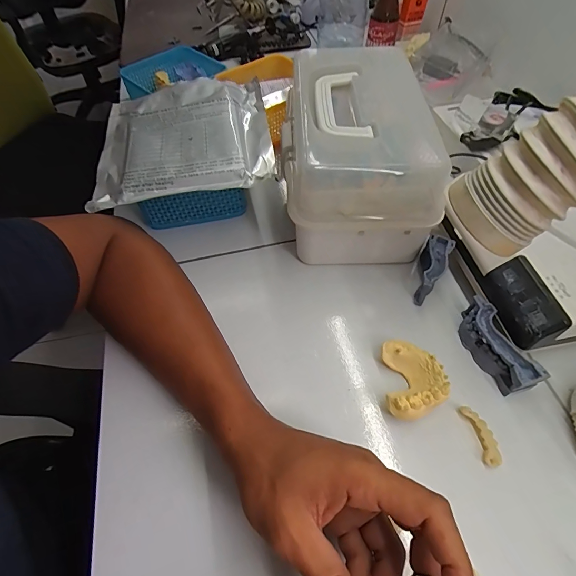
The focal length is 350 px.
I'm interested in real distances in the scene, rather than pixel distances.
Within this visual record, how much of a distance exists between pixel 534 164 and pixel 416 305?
0.652 feet

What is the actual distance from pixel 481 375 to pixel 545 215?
176 millimetres

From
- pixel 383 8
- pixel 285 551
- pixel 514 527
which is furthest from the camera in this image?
pixel 383 8

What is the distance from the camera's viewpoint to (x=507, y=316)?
1.056ft

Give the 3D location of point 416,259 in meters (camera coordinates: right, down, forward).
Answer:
(0.150, -0.033, 0.414)

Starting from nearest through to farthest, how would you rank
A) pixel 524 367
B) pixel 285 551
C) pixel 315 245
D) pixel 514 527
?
pixel 285 551 < pixel 514 527 < pixel 524 367 < pixel 315 245

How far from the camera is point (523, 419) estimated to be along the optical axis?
0.310 meters

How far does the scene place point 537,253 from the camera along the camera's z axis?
0.327 m

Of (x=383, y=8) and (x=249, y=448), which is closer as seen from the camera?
(x=249, y=448)

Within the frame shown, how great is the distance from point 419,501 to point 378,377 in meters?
0.146

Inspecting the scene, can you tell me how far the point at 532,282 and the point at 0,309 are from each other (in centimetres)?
41.5

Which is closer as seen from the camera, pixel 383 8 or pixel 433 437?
pixel 433 437

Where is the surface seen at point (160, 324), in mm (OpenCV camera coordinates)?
(-107, 30, 297)

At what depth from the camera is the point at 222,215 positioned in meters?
0.443

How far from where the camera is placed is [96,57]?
125.8 cm

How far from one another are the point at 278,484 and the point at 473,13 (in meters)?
0.836

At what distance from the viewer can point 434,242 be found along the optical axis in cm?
38.4

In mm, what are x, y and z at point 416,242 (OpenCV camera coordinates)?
(138, -48, 380)

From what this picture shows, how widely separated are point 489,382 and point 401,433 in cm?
9.8

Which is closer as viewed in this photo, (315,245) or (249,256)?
(315,245)

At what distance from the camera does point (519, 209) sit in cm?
21.1

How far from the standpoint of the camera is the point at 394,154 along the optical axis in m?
0.339

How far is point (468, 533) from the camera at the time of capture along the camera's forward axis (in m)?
0.266
